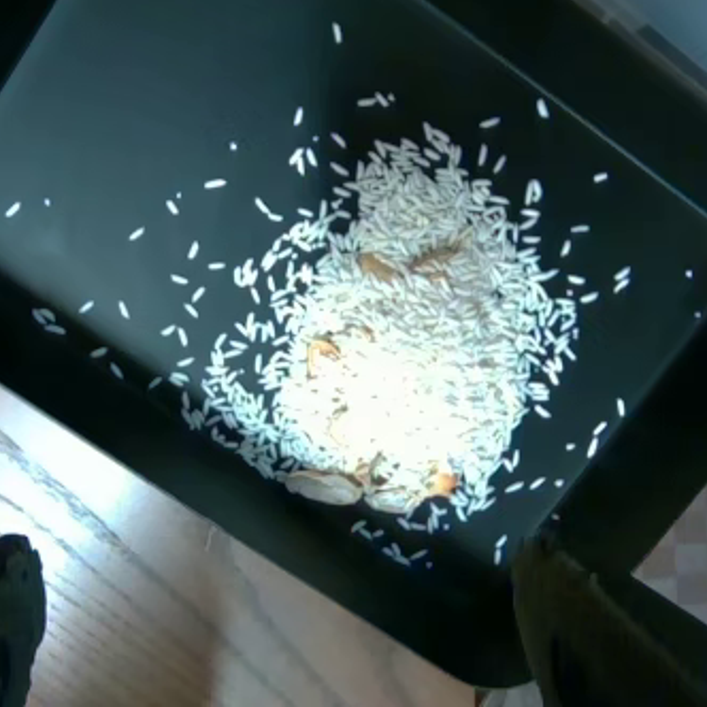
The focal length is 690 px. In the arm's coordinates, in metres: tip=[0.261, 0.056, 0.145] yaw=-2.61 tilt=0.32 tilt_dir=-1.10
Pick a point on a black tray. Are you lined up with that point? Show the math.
Black tray: pixel (71, 113)
Where the gripper would land: (261, 361)
Gap right in the image ≈ -0.066 m
Gap up in the image ≈ 0.085 m
Image right, in the arm's axes = (cos(yaw), sin(yaw)) = (cos(-2.61), sin(-2.61)) = (-0.862, -0.507)
Image up, in the arm's axes = (-sin(yaw), cos(yaw)) = (0.507, -0.862)
Move = gap right × image right + gap up × image up = -0.066 × (-0.862, -0.507) + 0.085 × (0.507, -0.862) = (0.100, -0.040) m
Target = tip + move = (0.261, 0.056) + (0.100, -0.040) = (0.361, 0.016) m
Length of the move = √(0.100² + (-0.040)²) = 0.108 m
Lined up (within 0.02 m)? 0.108 ≥ 0.02, so no
